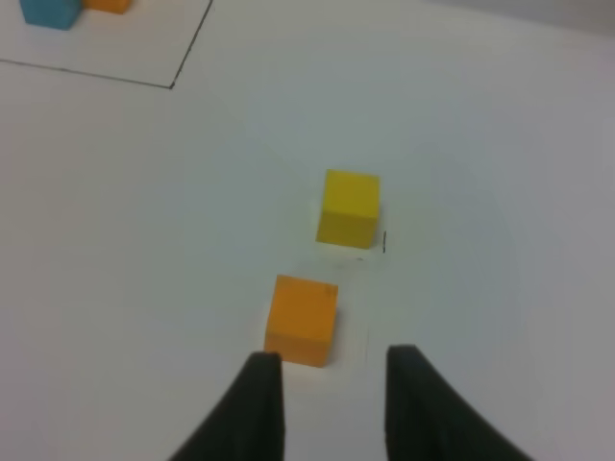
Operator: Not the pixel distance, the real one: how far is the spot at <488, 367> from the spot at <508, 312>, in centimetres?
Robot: They're about 5.0 centimetres apart.
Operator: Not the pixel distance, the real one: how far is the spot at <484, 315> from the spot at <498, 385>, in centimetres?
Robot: They're about 5.2 centimetres apart.
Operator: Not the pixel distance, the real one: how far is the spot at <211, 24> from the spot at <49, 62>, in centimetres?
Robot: They're about 16.0 centimetres apart.
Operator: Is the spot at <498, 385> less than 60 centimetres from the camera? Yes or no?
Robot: Yes.
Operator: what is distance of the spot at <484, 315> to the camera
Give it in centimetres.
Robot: Somewhere near 41.7 centimetres.
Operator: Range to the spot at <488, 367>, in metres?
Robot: Roughly 0.392 metres.
